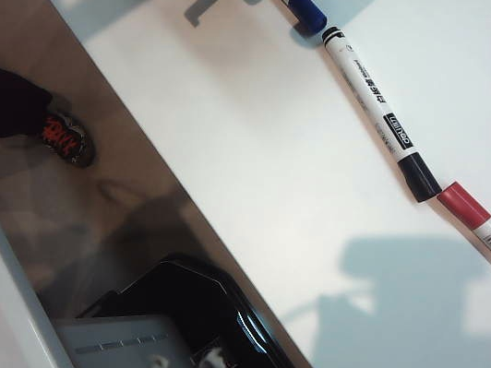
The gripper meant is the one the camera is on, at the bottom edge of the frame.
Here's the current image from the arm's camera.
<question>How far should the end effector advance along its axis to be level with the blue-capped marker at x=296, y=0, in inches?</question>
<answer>approx. 11.8 in</answer>
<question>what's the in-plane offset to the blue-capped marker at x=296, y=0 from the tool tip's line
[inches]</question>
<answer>right by 2.3 in, then up by 1.6 in</answer>
